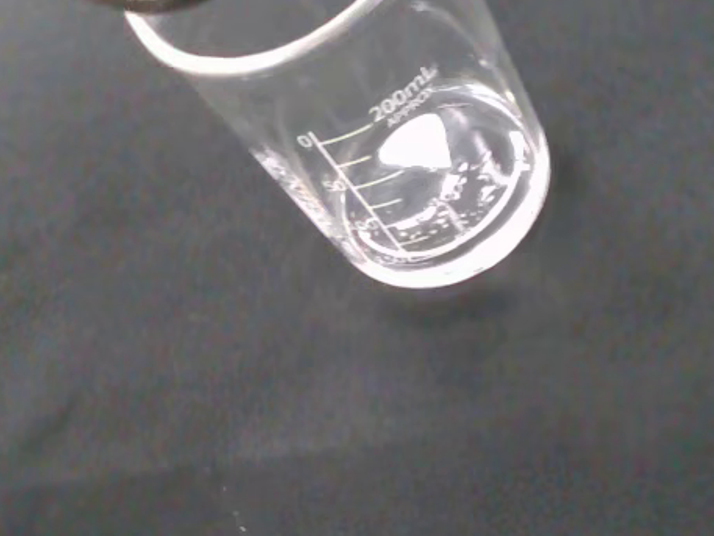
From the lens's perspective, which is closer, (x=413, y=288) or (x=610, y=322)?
(x=610, y=322)

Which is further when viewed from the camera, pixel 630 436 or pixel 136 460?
pixel 136 460

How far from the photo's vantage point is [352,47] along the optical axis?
17.5cm

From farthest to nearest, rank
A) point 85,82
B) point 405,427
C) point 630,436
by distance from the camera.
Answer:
1. point 85,82
2. point 405,427
3. point 630,436

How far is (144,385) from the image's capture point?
0.28 m

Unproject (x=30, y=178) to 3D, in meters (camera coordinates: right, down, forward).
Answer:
(-0.118, -0.032, 0.349)

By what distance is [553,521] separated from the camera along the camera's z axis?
0.21 metres

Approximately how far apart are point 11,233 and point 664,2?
8.97 inches

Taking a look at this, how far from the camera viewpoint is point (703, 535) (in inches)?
7.71

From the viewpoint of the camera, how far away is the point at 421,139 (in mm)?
203

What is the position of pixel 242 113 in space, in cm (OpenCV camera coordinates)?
(-2.3, -3.1, 19.3)

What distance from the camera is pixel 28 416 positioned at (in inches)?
11.49

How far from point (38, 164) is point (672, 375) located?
240 millimetres

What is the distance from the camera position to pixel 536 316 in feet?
0.77

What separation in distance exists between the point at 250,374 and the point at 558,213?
3.71 inches

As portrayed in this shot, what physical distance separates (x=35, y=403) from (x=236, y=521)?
8.7cm

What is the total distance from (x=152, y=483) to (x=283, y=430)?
40 millimetres

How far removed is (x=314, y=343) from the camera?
0.26 metres

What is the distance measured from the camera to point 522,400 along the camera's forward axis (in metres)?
0.23

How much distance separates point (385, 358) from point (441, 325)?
0.67 inches

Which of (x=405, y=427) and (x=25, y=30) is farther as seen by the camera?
(x=25, y=30)

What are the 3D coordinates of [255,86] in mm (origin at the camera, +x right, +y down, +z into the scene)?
(-19, -35, 181)

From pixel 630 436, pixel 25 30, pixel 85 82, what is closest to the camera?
pixel 630 436
